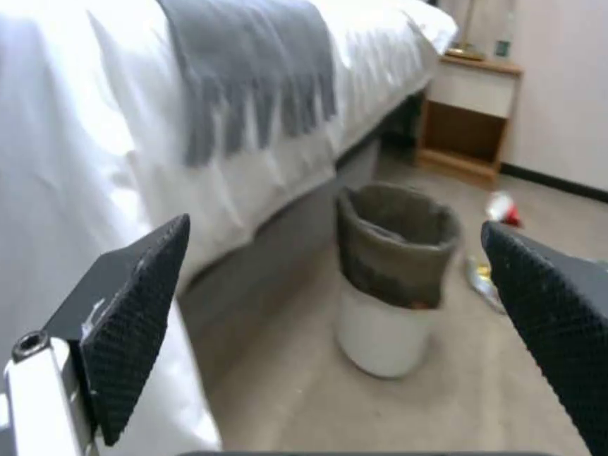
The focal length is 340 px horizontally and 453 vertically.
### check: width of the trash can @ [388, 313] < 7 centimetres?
no

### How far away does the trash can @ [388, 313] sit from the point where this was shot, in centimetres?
Roughly 66.2 centimetres from the viewpoint.

